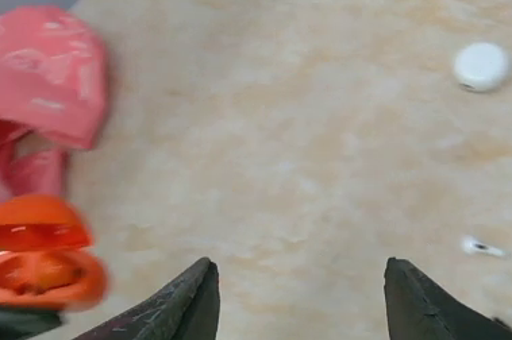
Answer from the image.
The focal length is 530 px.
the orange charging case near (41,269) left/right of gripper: Left.
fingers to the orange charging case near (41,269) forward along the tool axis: 1.0in.
